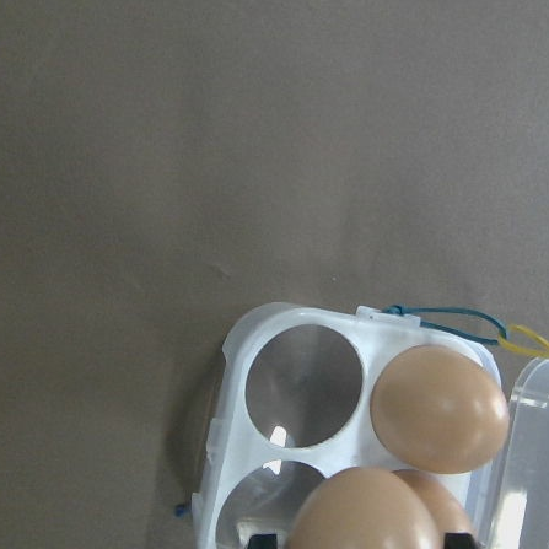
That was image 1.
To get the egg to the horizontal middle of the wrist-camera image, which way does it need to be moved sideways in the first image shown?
left
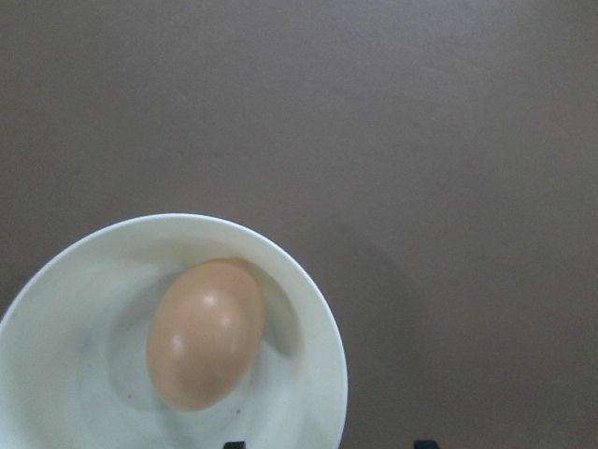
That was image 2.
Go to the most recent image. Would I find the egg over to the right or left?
left
